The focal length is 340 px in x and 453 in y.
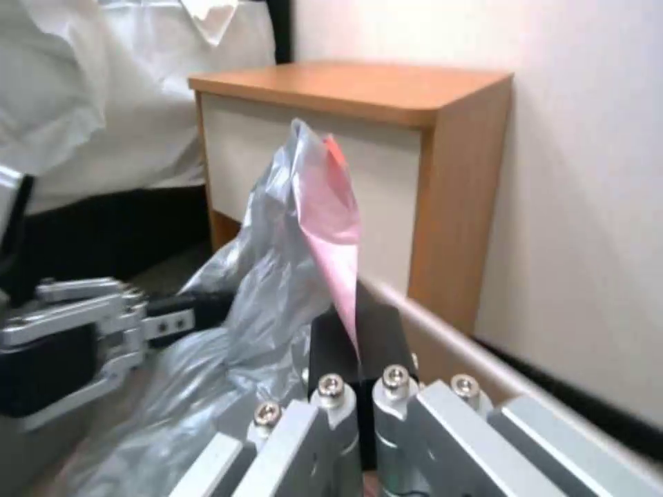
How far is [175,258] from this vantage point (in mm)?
669

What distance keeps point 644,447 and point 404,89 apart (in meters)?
0.600

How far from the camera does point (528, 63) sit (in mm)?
508

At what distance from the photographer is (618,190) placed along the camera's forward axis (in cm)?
48.3

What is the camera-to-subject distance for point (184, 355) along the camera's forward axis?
18.8 cm

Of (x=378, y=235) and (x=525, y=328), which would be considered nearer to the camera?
(x=378, y=235)

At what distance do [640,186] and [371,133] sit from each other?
1.347 ft

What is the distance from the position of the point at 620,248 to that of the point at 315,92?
0.488 m

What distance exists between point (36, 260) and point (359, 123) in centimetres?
45.1

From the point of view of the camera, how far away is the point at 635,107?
44.9 cm

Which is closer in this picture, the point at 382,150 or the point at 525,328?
the point at 382,150

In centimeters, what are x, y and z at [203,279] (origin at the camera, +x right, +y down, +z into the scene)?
(-8.6, 1.4, 22.3)

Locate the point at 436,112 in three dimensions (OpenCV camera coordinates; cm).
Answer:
(9.2, -9.3, 29.9)

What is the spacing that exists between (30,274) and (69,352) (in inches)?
15.92

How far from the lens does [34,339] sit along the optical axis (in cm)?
14.9

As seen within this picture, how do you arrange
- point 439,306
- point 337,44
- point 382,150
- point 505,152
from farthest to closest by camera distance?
1. point 337,44
2. point 505,152
3. point 439,306
4. point 382,150

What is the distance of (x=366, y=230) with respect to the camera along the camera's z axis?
384mm

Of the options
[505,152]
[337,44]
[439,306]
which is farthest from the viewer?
[337,44]

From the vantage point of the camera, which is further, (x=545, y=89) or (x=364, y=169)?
(x=545, y=89)

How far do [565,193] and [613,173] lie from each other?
0.197 ft

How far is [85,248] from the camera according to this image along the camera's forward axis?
0.502 metres

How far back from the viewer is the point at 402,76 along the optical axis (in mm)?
488

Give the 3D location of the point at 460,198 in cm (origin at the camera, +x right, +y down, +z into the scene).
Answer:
(15.9, -5.0, 41.9)
